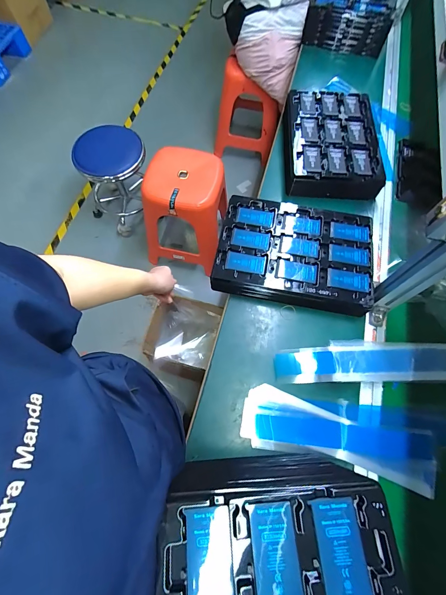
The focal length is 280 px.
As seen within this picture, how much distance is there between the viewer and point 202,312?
1209 mm

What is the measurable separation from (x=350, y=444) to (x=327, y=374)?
4.96 inches

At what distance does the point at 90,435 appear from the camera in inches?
7.36

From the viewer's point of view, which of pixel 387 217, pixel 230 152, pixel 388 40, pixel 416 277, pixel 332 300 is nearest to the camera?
pixel 416 277

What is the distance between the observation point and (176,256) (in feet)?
4.311

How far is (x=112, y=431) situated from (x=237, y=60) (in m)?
1.605

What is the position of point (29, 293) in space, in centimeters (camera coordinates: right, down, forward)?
(-12.5, -0.2, 18.0)

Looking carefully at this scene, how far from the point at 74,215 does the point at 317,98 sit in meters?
1.282

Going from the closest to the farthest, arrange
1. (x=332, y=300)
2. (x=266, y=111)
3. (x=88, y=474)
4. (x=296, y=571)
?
(x=88, y=474), (x=296, y=571), (x=332, y=300), (x=266, y=111)

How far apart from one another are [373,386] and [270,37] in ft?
4.550

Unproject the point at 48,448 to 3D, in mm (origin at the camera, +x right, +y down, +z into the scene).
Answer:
(-101, 87, 161)

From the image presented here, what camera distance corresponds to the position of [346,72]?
3.212ft

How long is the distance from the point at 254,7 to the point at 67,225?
127.9 centimetres

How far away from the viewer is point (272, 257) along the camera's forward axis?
1.978 ft

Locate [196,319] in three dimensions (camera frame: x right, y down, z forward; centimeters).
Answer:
(-11.4, 9.6, 120.1)

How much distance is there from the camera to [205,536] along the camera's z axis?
0.270 metres

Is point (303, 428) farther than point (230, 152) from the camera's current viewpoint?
No

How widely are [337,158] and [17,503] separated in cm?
81.3

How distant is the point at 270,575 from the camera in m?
0.259

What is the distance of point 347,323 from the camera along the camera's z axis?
0.602 meters

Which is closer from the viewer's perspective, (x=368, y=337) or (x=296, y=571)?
(x=296, y=571)

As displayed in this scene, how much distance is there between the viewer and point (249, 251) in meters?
0.608

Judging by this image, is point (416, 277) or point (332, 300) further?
point (332, 300)
